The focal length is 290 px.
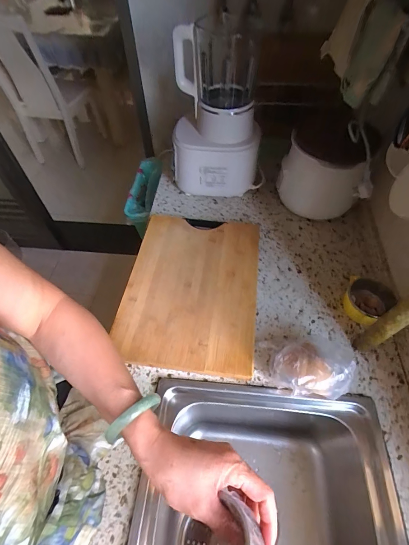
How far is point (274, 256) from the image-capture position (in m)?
0.733

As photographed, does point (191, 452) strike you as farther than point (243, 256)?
No

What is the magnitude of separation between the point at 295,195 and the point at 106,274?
133.2cm

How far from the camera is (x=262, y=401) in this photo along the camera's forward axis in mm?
534

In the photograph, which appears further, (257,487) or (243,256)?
(243,256)

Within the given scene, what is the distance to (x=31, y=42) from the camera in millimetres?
1564

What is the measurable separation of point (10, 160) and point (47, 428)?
1.385 meters

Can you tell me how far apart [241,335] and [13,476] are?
16.63 inches

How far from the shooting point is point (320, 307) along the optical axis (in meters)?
0.647

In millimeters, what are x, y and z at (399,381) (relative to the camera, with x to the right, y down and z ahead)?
(373, 210, 548)

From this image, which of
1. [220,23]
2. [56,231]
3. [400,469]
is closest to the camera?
[400,469]

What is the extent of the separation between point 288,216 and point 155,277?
16.28 inches

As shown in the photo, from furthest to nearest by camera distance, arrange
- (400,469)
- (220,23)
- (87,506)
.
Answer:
(220,23) → (400,469) → (87,506)

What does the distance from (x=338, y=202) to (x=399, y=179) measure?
0.311 metres

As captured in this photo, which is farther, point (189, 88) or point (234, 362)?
point (189, 88)

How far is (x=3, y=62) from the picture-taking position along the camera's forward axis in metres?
1.727

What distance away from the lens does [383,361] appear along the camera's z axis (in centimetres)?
56.9

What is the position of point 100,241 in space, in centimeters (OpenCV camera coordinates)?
(-64.7, -19.2, 178.1)

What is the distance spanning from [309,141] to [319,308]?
56.1cm

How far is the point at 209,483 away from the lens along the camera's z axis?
0.262m

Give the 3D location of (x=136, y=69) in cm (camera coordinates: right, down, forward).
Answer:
(-21.5, -64.4, 90.7)

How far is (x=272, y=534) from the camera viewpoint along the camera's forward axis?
260 mm

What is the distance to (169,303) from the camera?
2.017 ft
